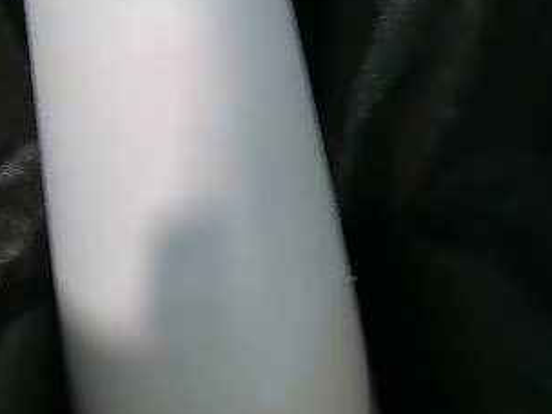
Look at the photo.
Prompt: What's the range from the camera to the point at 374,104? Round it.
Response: 4 inches

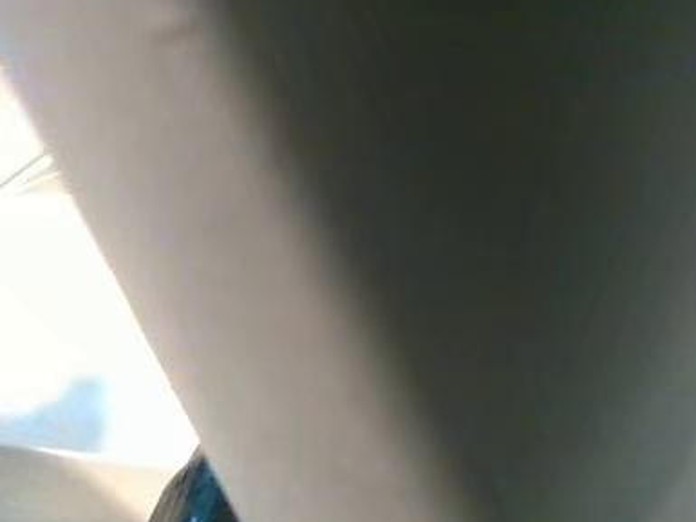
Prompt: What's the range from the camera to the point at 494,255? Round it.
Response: 2 inches

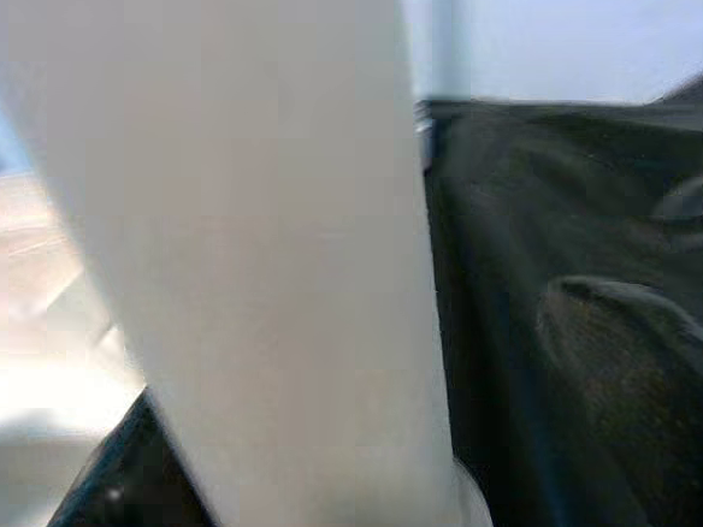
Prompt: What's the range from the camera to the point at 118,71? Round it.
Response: 3 inches

